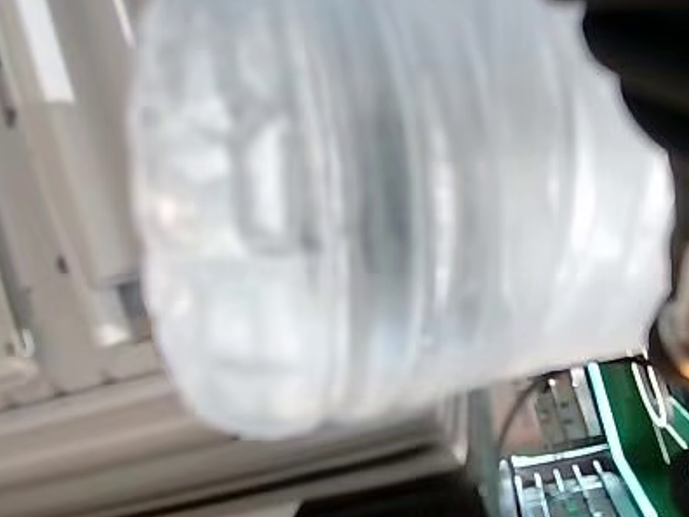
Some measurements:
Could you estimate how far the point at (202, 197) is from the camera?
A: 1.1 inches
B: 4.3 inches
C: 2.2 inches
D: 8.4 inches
B
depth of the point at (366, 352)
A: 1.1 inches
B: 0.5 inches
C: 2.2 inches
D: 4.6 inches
D
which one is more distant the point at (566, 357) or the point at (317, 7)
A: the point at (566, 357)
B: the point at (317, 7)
A
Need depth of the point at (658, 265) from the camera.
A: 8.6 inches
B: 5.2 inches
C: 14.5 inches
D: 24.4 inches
B
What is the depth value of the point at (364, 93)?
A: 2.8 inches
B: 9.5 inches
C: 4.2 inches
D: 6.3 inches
C
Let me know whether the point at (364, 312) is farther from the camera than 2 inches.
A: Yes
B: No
A
